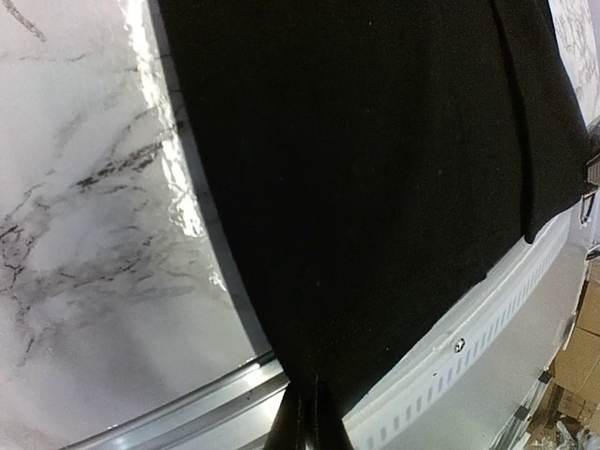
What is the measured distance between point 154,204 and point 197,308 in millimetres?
32

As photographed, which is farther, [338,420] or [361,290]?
[361,290]

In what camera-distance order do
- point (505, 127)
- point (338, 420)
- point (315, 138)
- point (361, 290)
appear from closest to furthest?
1. point (338, 420)
2. point (315, 138)
3. point (361, 290)
4. point (505, 127)

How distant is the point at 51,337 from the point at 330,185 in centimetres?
9.4

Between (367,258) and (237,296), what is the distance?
0.05 metres

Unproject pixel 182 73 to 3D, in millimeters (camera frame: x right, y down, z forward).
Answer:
(-30, -39, 67)

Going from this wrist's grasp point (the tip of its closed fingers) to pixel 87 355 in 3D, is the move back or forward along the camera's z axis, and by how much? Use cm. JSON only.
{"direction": "back", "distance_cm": 2.3}

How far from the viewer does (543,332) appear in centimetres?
35.2

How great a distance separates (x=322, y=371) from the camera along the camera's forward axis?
0.11 meters

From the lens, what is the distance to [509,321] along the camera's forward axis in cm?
23.1

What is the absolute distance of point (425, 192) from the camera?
0.406 feet

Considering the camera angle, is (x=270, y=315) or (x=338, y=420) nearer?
(x=338, y=420)

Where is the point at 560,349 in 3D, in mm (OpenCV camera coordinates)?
(638, 296, 578)

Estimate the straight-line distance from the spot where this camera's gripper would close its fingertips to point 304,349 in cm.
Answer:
1.8

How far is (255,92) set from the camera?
0.256 feet

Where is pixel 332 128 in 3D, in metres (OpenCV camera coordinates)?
(0.008, -0.031, 0.093)

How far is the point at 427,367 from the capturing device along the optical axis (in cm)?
16.4

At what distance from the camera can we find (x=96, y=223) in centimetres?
6.6

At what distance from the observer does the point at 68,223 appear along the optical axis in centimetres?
6.2

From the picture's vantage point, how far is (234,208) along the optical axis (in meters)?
0.08

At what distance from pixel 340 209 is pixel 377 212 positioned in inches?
0.65

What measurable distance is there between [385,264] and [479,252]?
0.275 ft

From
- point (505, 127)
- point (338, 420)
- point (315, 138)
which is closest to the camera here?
point (338, 420)

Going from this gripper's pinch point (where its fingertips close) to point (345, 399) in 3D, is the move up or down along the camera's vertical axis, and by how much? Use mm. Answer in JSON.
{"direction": "down", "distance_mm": 21}

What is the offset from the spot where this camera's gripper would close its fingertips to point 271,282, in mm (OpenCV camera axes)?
(-11, -38, 2)

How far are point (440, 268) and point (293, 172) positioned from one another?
9.5 cm

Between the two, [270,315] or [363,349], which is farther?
[363,349]
